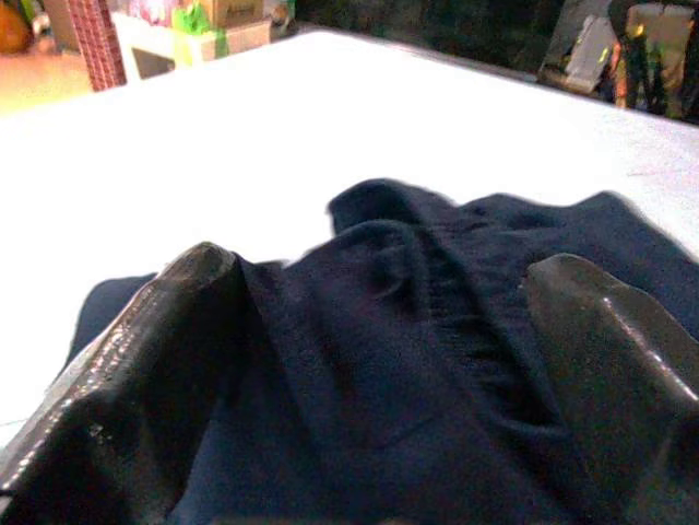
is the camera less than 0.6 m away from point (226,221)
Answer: Yes.
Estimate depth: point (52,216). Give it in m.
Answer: 0.263 m.
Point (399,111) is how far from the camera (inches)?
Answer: 17.8 in.
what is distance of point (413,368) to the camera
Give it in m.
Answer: 0.099 m.
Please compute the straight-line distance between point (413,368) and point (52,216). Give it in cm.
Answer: 25.7 cm.
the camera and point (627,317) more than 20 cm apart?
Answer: No.
